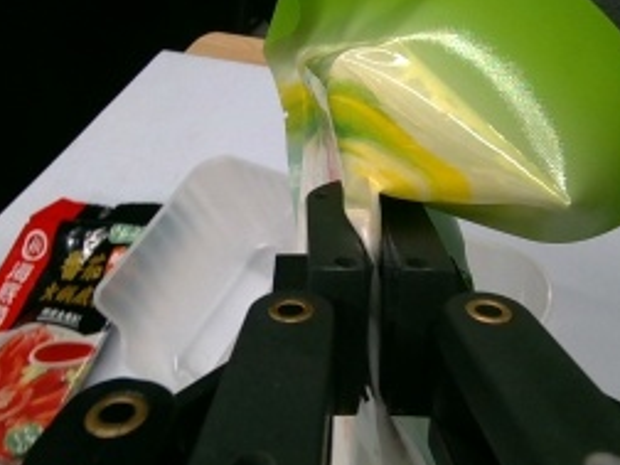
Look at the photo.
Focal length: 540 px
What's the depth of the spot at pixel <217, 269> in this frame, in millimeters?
396 mm
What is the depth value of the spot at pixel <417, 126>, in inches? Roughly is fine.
4 in
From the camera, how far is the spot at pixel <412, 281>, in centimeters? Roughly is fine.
8 cm
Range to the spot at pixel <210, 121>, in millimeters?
534 mm
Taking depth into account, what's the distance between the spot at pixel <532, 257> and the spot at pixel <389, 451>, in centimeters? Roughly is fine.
28 cm
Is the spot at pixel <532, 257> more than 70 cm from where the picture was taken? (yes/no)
No
